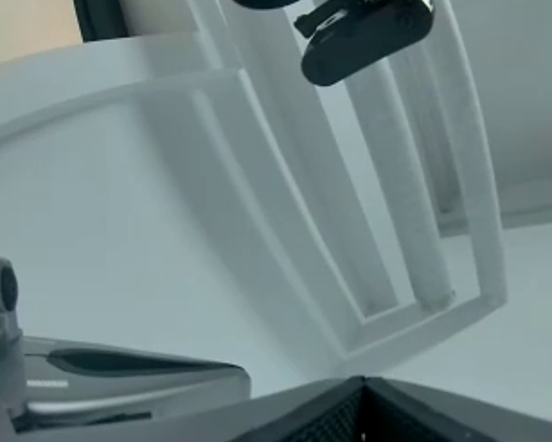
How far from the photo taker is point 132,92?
0.54m

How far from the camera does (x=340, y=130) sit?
783 millimetres

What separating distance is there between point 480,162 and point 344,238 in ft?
1.69

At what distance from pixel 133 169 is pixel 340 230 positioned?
63.7 cm

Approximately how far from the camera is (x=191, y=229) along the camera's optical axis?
0.61m

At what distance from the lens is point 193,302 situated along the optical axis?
1.891 ft

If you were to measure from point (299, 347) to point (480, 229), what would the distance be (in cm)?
62.2

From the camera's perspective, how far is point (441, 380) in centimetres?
54.7

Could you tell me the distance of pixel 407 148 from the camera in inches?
25.05

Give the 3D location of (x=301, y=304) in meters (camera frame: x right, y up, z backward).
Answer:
(0.066, -0.243, -0.779)

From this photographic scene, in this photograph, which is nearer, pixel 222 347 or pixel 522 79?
pixel 222 347

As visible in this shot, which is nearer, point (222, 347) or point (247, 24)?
point (222, 347)

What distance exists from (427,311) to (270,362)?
55.0cm

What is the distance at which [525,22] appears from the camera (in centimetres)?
96.4

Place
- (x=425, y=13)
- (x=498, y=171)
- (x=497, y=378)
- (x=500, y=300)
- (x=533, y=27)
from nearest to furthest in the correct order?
(x=425, y=13) → (x=497, y=378) → (x=500, y=300) → (x=533, y=27) → (x=498, y=171)

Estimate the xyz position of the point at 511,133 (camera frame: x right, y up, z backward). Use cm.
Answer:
(146.3, 62.3, -129.2)

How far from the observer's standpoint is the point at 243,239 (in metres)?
0.69

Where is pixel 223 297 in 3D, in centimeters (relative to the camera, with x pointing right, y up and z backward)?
(-12.2, -16.9, -62.4)

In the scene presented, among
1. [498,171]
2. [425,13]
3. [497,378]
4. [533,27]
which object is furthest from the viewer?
[498,171]

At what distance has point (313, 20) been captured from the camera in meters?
0.17

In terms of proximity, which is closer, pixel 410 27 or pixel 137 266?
pixel 410 27

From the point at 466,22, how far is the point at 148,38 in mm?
1734

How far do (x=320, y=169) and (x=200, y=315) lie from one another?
1.773 ft
